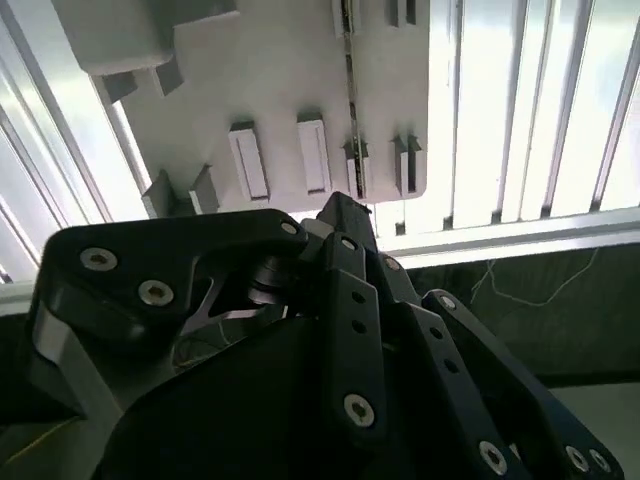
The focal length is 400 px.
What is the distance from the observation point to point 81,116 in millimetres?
281

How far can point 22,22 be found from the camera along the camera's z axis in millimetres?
248

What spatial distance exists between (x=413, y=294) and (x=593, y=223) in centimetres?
29.5

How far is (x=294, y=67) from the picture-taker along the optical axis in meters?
0.256

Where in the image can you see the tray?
[270,60]

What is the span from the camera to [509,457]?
0.068 m

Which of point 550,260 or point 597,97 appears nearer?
point 597,97

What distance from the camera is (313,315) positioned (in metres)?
0.096

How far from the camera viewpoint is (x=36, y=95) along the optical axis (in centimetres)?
27.2

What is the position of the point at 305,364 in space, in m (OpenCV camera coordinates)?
(-0.003, 0.025, 0.079)

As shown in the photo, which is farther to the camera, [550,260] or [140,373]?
[550,260]

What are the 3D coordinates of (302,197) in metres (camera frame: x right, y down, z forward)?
(-0.012, -0.030, 0.307)

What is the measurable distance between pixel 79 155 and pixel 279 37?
6.93 inches

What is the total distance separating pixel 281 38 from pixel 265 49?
0.040ft

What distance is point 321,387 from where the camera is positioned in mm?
67

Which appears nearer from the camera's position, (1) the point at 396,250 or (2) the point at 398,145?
(2) the point at 398,145

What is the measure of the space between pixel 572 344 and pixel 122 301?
1.932m

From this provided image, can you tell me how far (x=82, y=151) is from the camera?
29.5cm
